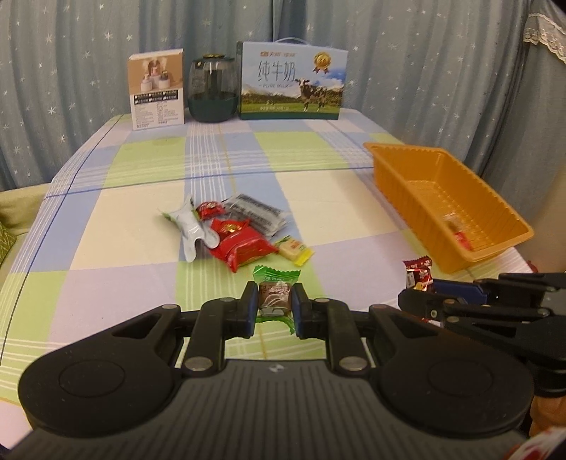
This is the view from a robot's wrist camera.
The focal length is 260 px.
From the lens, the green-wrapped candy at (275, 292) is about 0.140 m away.
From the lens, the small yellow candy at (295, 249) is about 0.297 m away.
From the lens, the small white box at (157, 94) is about 0.530 m away.
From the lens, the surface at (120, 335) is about 0.071 m away.
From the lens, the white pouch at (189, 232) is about 0.289 m away.
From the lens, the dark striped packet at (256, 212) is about 0.325 m away.
